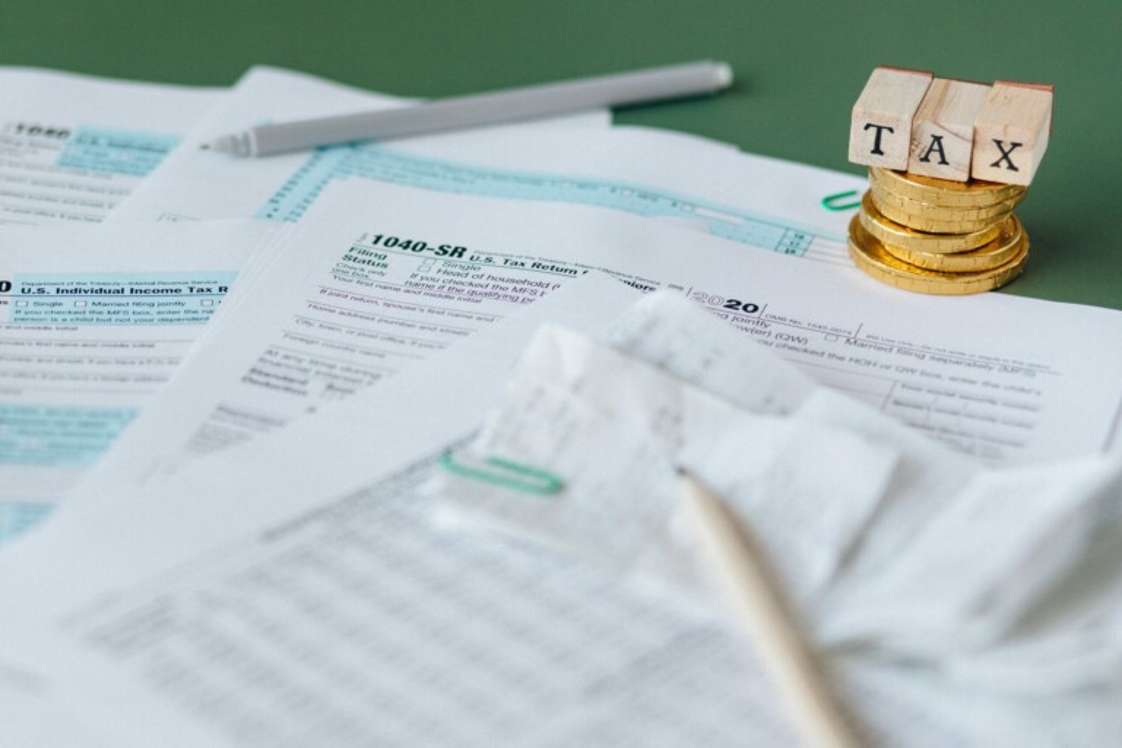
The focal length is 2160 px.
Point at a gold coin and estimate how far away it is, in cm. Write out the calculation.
Location: (925, 276)
Opposite edges: (849, 254), (1016, 276)
Size in pixels = √((1016 - 849)² + (276 - 254)²) = 168 px
Physical size ≈ 3.7 cm
Distance from the camera = focal length · physical size / size in pixels = 2160 · 3.7 / 168 = 47.6 cm
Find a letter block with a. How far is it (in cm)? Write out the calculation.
Location: (945, 129)
Opposite edges: (932, 176), (960, 81)
Size in pixels = √((960 - 932)² + (176 - 81)²) = 99 px
Physical size ≈ 2.1 cm
Distance from the camera = focal length · physical size / size in pixels = 2160 · 2.1 / 99 = 45.8 cm
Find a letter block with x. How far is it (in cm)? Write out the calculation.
Location: (1011, 132)
Opposite edges: (995, 180), (1029, 84)
Size in pixels = √((1029 - 995)² + (180 - 84)²) = 102 px
Physical size ≈ 2.1 cm
Distance from the camera = focal length · physical size / size in pixels = 2160 · 2.1 / 102 = 44.5 cm
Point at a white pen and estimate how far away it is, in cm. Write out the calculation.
Location: (478, 110)
Opposite edges: (206, 149), (728, 75)
Size in pixels = √((728 - 206)² + (149 - 75)²) = 527 px
Physical size ≈ 13.2 cm
Distance from the camera = focal length · physical size / size in pixels = 2160 · 13.2 / 527 = 54.1 cm
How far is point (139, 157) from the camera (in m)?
0.534
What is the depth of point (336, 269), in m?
0.482
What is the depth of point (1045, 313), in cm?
46.8
